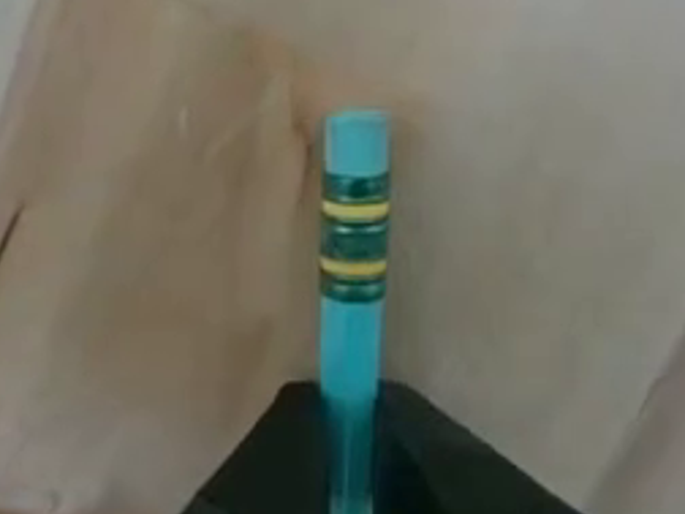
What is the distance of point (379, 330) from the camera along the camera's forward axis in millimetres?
88

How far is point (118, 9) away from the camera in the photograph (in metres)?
0.074

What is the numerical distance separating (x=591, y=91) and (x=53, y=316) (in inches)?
2.24

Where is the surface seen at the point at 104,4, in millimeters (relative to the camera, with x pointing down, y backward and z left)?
(-21, -73, 20)

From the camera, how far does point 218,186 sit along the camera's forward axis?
0.272 feet

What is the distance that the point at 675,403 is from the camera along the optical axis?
10.3 centimetres

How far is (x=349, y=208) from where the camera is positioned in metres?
0.084

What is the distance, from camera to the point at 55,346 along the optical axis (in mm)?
87

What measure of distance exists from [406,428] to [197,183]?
0.106 feet

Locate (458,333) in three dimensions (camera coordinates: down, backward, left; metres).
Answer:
(0.008, -0.092, -0.012)

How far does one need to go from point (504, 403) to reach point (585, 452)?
1.3 centimetres

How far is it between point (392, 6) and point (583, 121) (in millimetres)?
22

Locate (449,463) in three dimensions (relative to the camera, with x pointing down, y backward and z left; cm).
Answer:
(1.9, -8.1, -1.0)

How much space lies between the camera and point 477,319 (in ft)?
0.301

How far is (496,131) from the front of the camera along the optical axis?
0.086 metres

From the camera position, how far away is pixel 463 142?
85 millimetres

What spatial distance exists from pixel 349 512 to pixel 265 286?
0.091 ft

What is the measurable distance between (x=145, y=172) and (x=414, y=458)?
3.6cm
